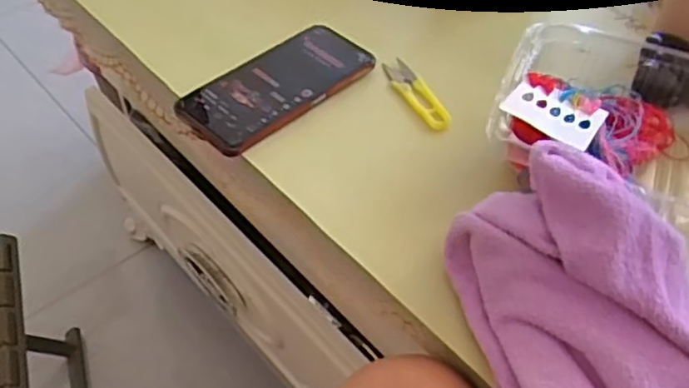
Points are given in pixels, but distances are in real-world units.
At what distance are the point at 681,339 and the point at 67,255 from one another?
0.982 meters

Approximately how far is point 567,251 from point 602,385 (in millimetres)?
72

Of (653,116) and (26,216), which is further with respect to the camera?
(26,216)

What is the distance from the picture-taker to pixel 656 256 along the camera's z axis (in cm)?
35.2

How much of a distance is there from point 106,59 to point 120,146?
0.203m

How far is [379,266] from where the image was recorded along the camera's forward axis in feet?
1.435

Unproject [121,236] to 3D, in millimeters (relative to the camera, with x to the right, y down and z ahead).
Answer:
(-376, 71, 1088)

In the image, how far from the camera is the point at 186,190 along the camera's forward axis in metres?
0.739

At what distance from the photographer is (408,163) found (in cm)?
49.9

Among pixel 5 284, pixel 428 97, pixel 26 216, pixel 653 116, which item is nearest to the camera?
pixel 653 116

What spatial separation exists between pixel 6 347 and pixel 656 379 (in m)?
0.572

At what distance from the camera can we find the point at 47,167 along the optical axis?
147.0cm

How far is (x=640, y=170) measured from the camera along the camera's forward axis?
483 millimetres

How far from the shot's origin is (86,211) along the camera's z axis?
3.571ft

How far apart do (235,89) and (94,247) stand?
66.8 cm

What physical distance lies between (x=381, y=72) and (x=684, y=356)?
0.328 m

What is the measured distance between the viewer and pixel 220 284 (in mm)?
717

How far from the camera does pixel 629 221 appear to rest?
1.158 ft

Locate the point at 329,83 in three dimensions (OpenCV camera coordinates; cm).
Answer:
(-1.2, -9.2, 53.7)

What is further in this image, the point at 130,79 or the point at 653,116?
the point at 130,79

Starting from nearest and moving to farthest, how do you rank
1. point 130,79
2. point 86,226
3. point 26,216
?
point 130,79
point 86,226
point 26,216

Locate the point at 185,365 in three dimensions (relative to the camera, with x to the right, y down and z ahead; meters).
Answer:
(-0.274, 0.296, 1.107)

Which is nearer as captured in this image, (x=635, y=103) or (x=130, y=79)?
(x=635, y=103)
